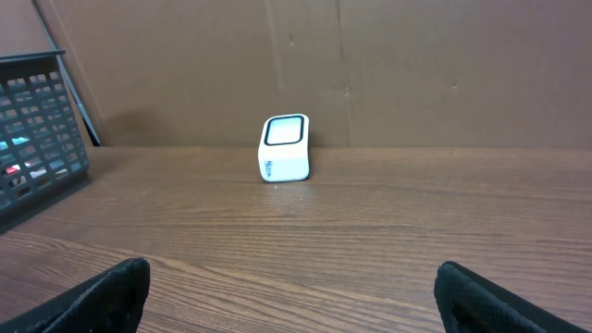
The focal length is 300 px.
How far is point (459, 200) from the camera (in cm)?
42.0
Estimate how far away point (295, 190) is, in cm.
51.4
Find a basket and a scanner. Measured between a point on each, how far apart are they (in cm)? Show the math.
Basket: pixel (38, 139), depth ≈ 56.1 cm
Scanner: pixel (284, 147), depth ≈ 53.0 cm
Gap in the image plane ≈ 46.6 cm
Depth gap = 56.1 - 53.0 = 3.1 cm
Straight-line distance = √(gap in the image plane² + depth gap²) = √(46.6² + 3.1²) = 46.7 cm
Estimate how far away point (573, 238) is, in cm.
32.7
